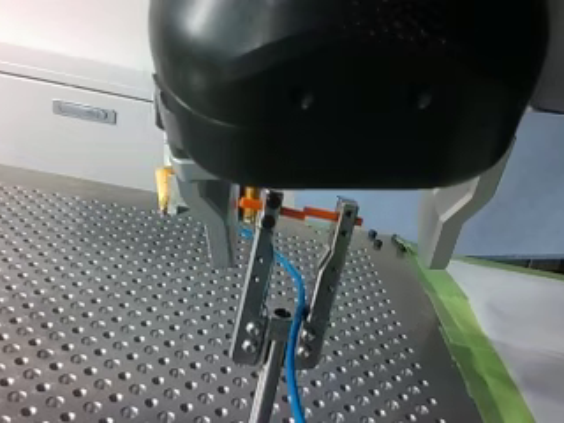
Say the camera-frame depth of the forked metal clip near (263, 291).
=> approximately 17.9 cm
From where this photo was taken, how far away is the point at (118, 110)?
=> approximately 106.6 cm
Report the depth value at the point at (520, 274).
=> approximately 64.6 cm
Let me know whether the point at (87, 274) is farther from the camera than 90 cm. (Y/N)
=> N
